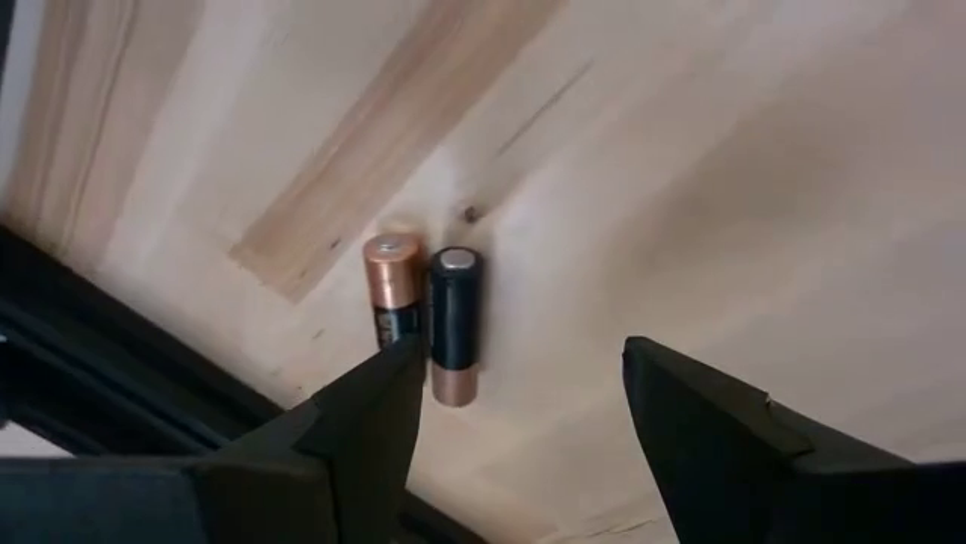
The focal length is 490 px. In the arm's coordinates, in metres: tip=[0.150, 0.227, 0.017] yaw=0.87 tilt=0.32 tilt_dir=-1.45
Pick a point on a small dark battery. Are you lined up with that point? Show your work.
Small dark battery: pixel (458, 262)
Spot straight below the gripper: (546, 295)
Gap right in the image ~ -0.022 m
Gap up in the image ~ 0.012 m
Image right, in the arm's axes = (cos(yaw), sin(yaw)) = (cos(0.87), sin(0.87)) = (0.645, 0.764)
Image up, in the arm's axes = (-sin(yaw), cos(yaw)) = (-0.764, 0.645)
Move = gap right * image right + gap up * image up = -0.022 * (0.645, 0.764) + 0.012 * (-0.764, 0.645) = (-0.023, -0.009) m
Target = tip + move = (0.150, 0.227) + (-0.023, -0.009) = (0.127, 0.218) m
Length of the move = sqrt((-0.023)**2 + (-0.009)**2) = 0.025 m
Lined up (within 0.02 m)? 0.025 >= 0.02, so no
